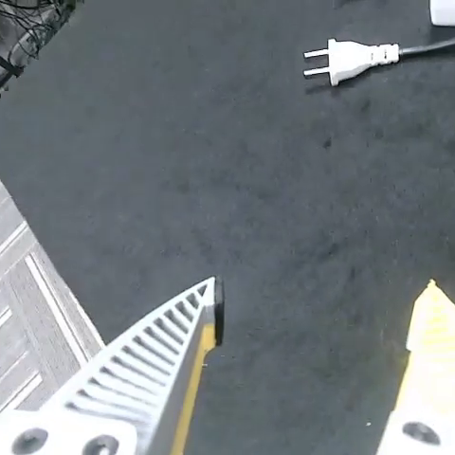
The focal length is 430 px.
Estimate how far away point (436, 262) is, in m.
0.202
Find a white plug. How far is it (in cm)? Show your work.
Pixel: (351, 57)
Opposite edges: (350, 78), (352, 41)
Apparent size = √((352 - 350)² + (78 - 41)²) = 37 px
Physical size ≈ 2.1 cm
Distance = focal length · physical size / apparent size = 430 · 2.1 / 37 = 24.4 cm
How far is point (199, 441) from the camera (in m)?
0.223
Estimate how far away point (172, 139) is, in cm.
27.5
